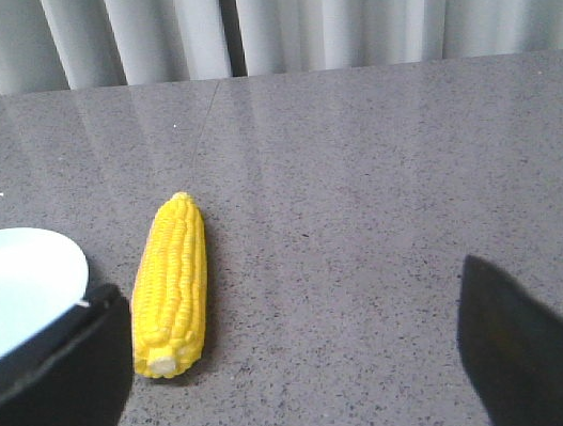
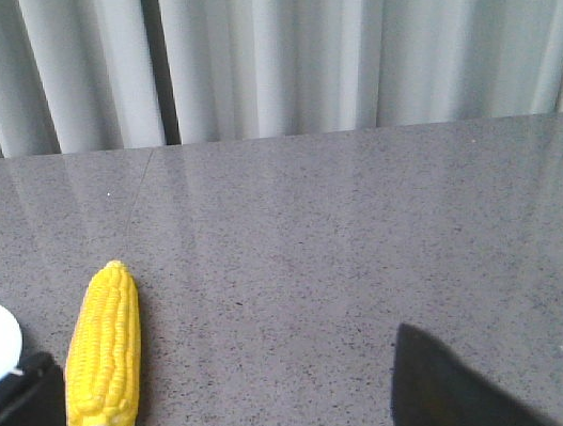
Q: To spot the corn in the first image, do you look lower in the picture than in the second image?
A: no
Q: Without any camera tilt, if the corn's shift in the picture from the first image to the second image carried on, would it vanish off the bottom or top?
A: bottom
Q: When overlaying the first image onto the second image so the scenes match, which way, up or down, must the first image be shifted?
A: down
